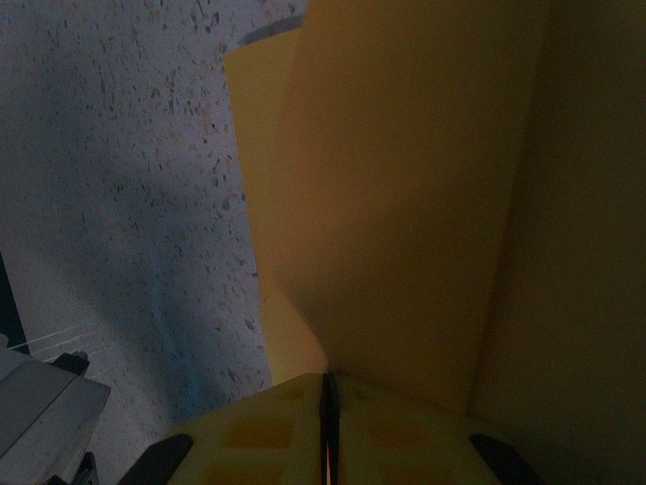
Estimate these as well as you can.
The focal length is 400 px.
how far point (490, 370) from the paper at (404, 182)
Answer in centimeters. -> About 3.4 cm.
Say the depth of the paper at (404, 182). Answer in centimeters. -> Close to 6.6 cm.
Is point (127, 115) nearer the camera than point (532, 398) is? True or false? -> False.
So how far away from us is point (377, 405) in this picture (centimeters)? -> I'd estimate 7.3 cm.
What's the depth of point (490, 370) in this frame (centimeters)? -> Around 6.5 cm.
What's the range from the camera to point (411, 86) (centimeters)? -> The camera is 6.2 cm from point (411, 86).
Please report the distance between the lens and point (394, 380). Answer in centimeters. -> It's about 7.9 cm away.
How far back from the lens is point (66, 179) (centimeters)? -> About 21.4 cm.
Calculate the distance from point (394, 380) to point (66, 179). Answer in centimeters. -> Best guess: 21.5 cm.
